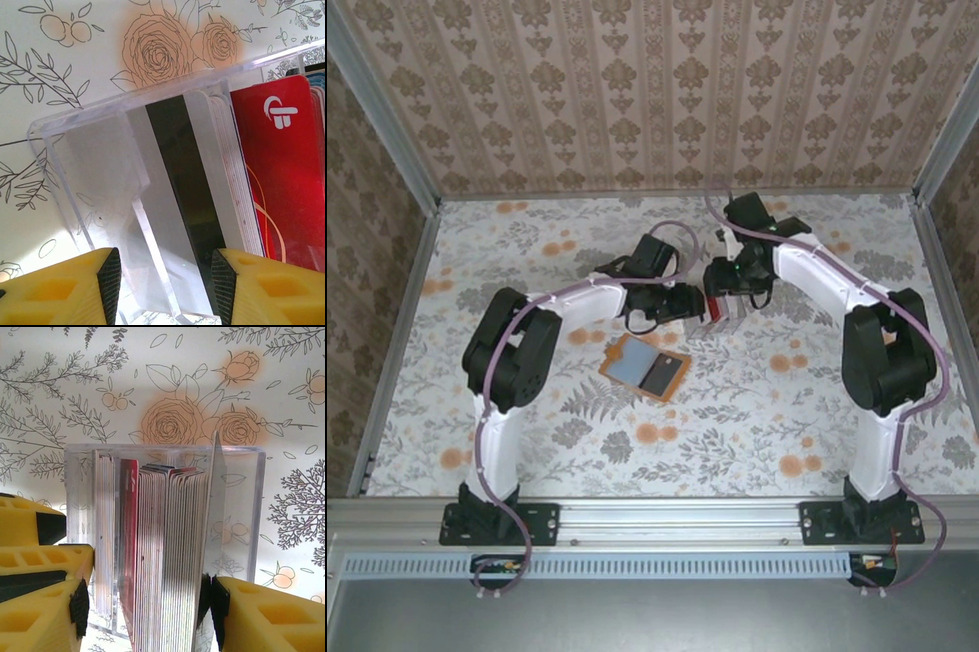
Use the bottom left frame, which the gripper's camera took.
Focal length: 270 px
How do I get my jaws over to the credit cards at (165,551)? Need all three directions. (Unit: millimetres) Number only. Positive means right and up and forward.
[6, 9, 10]
